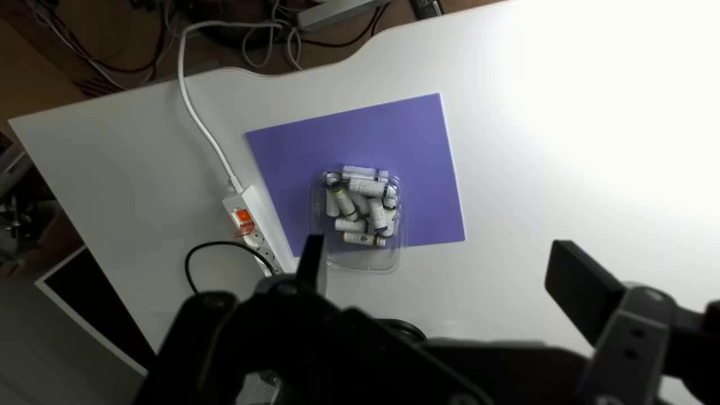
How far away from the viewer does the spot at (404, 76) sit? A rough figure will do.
602 millimeters.
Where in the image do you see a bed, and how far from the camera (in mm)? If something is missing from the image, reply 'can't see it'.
can't see it
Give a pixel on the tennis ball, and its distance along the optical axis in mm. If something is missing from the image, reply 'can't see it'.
can't see it
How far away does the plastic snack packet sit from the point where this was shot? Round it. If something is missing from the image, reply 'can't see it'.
can't see it
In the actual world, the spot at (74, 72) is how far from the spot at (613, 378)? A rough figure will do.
2064 millimeters.
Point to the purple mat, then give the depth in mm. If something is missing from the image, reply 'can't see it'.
(360, 135), 657 millimeters
